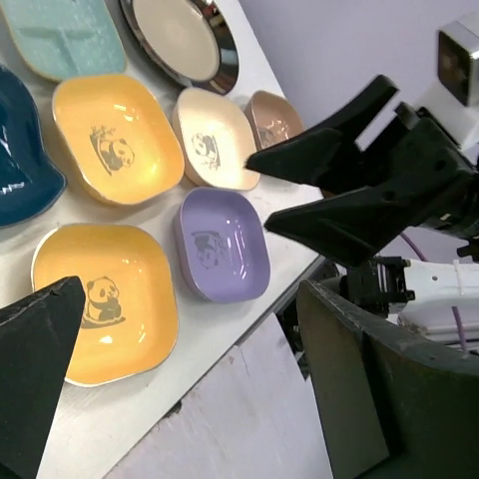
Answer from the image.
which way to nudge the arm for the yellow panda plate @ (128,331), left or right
left
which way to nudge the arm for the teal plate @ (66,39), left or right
left
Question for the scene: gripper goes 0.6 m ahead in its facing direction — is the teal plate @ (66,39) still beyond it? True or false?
False
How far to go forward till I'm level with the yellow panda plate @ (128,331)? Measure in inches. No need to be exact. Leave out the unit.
4
